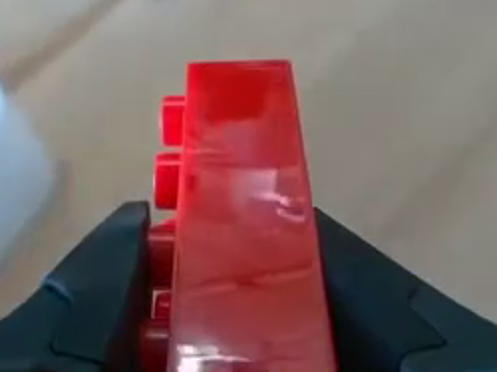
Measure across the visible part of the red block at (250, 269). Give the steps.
True size ≈ 1.9 cm
Endpoints: (173, 273), (320, 267)
Size in pixels = √((320 - 173)² + (273 - 267)²) = 147 px
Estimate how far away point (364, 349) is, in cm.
6.7
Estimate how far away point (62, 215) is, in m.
0.275
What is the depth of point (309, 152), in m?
0.261
